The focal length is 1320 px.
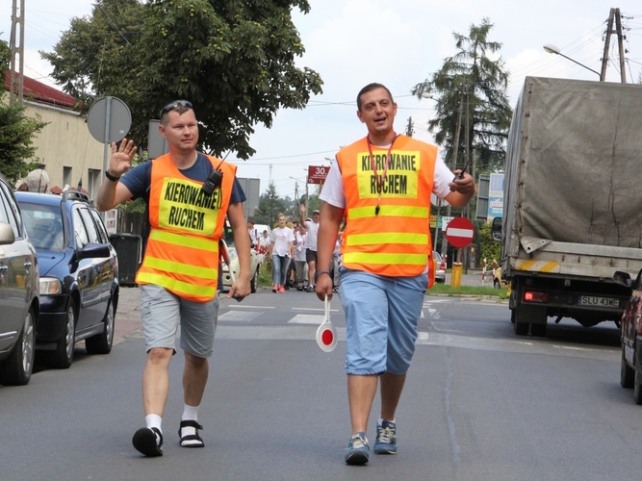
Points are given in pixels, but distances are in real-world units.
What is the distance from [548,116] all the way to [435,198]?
923cm

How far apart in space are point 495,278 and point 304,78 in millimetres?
19199

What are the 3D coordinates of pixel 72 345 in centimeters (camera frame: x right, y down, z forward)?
(-227, 96, 1202)

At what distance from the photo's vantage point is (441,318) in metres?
22.6

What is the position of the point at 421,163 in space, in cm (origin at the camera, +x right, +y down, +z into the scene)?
(54, -42, 712)

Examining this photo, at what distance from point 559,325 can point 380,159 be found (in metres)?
17.0

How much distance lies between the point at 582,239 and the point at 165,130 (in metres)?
10.9

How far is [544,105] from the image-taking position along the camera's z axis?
57.1 ft

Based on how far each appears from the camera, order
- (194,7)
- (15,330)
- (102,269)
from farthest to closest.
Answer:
(194,7), (102,269), (15,330)

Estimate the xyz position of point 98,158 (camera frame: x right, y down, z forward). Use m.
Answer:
(-9.26, -3.43, 54.81)

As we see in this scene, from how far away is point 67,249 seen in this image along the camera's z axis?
12.2 meters

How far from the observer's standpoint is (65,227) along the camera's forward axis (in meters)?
12.4

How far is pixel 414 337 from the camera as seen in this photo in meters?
7.19

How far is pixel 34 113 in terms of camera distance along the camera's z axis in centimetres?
4717

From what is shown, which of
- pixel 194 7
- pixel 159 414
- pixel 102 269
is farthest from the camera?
pixel 194 7

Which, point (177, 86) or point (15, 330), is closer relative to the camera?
point (15, 330)

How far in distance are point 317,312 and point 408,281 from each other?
15.1 metres

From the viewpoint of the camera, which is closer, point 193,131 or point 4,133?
point 193,131

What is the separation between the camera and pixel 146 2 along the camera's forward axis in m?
36.7

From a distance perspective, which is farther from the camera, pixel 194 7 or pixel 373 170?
pixel 194 7

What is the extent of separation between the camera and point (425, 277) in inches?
283

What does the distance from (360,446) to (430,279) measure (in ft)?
3.39

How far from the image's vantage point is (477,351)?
15520 millimetres
